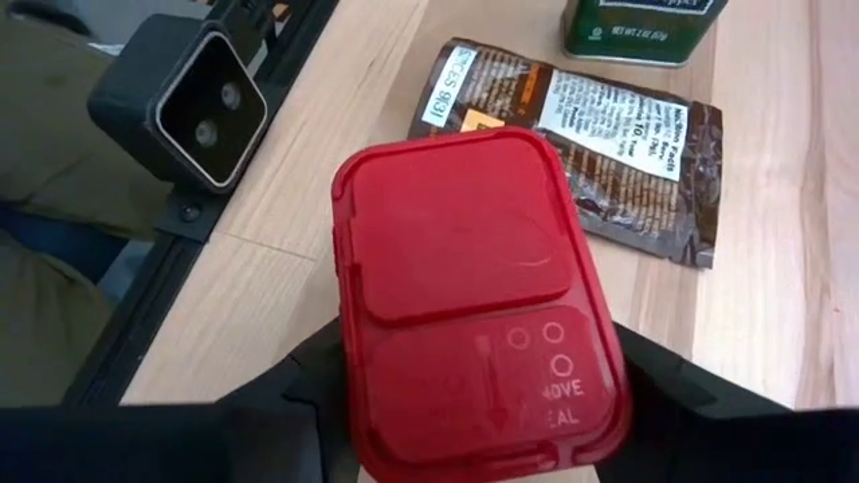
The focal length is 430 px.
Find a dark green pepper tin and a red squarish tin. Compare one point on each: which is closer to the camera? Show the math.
Dark green pepper tin: pixel (627, 31), depth: about 18.6 cm
Red squarish tin: pixel (490, 400), depth: about 6.9 cm
Compare the depths: 6.9 < 18.6
Closer: red squarish tin
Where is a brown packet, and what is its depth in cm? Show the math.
Pixel: (634, 136)
Opposite edges: (420, 102), (720, 192)
Apparent size = sqrt((720 - 420)^2 + (192 - 102)^2) = 313 px
Actual size: about 12.5 cm
Depth = focal length * actual size / apparent size = 430 * 12.5 / 313 = 17.2 cm
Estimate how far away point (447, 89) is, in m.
0.171
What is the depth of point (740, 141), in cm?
18.4
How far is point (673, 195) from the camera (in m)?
0.171
